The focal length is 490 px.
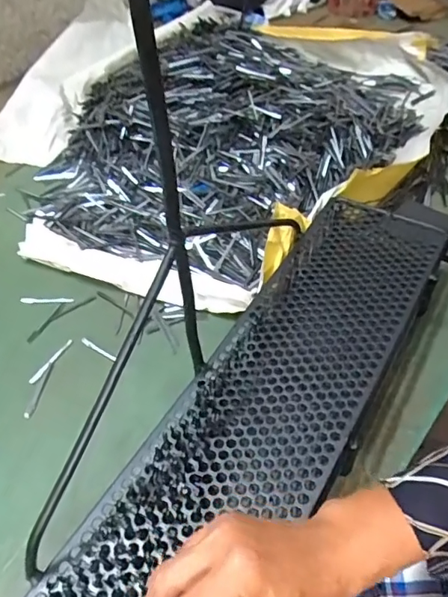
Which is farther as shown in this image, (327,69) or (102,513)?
(327,69)

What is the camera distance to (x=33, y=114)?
36.43 inches

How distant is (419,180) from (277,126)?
23.4cm

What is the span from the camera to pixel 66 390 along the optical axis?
530 mm

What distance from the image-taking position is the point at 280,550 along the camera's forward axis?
27.8cm

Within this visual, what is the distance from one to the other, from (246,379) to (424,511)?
0.604 ft

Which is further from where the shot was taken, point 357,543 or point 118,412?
point 118,412

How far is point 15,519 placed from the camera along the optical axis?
445mm

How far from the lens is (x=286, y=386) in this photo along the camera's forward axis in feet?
1.44

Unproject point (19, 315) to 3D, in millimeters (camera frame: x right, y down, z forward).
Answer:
(-257, 21, 616)

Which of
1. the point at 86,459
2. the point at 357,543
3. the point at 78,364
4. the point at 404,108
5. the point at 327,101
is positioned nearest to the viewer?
the point at 357,543

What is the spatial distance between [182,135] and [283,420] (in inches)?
21.70

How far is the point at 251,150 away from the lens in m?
0.77

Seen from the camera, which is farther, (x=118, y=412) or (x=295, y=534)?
(x=118, y=412)

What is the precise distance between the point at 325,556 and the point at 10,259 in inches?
22.20

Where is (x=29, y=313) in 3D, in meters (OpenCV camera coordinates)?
(-0.244, 0.019, 0.614)

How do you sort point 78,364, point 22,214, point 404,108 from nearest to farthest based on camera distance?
point 78,364 < point 22,214 < point 404,108

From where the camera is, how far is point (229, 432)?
41.1cm

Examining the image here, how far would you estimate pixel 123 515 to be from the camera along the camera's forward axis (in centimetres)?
36.7

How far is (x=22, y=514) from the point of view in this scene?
447 mm

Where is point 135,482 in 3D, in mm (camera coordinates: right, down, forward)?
(-69, 144, 384)

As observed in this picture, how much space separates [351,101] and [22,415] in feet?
2.36

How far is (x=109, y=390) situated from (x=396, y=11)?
1.33m
